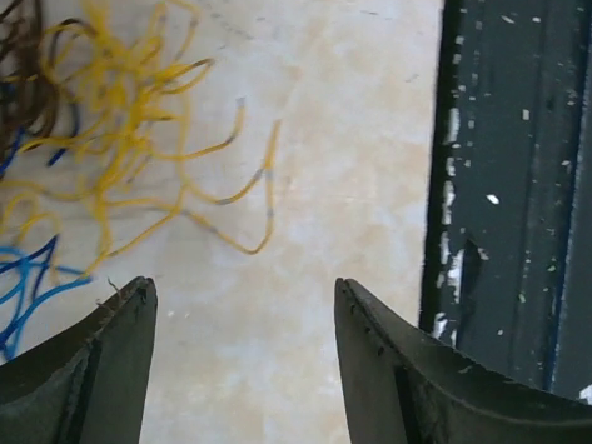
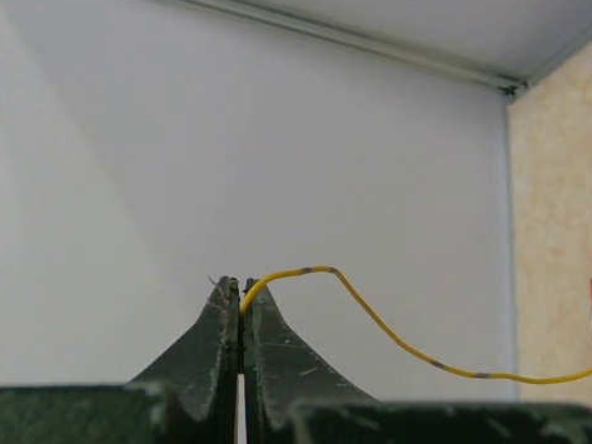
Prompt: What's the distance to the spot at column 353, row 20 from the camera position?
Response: Around 89.0 centimetres

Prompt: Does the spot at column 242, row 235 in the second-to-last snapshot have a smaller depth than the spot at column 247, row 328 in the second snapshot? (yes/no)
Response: No

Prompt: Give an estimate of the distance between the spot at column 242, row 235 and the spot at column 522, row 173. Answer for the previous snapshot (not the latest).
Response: Around 13.2 centimetres

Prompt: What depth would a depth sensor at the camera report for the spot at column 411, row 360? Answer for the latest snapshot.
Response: Around 77.3 centimetres

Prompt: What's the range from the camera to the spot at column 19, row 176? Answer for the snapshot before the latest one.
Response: Around 19.9 centimetres

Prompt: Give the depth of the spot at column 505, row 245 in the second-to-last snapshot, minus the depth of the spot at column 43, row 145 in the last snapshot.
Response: -45.2 centimetres

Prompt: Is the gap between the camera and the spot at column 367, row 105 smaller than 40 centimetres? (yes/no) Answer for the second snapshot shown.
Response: No

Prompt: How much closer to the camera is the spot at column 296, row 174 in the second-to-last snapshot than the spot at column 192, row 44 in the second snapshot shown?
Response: 60.9 centimetres

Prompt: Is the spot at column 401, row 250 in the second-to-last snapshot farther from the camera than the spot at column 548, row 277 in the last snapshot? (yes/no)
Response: No

